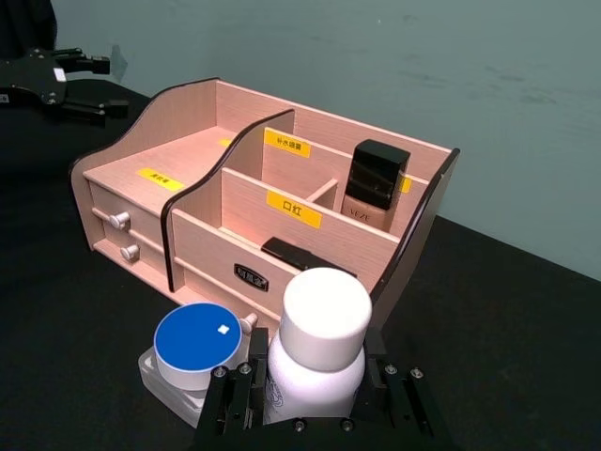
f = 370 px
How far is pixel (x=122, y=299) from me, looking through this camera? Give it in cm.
I'd estimate 31.5 cm.
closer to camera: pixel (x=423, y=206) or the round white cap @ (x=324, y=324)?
The closer one is the round white cap @ (x=324, y=324).
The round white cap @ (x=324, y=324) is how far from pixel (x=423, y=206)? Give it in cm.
About 15.2 cm, straight-line.
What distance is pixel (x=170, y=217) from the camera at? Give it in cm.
Somewhere near 27.9 cm.
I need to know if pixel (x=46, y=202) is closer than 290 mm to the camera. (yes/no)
no
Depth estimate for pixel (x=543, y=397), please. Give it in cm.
28.2 cm, roughly.
